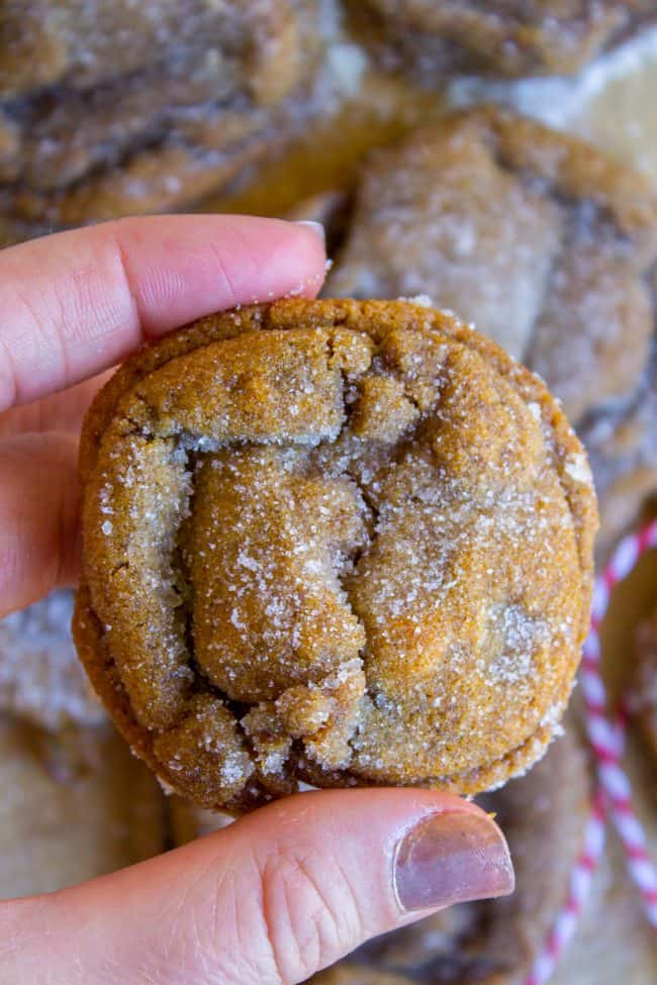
Would the molasses cookie at column 333, row 555 make it through a 4 inches-wide passage?
Answer:
Yes
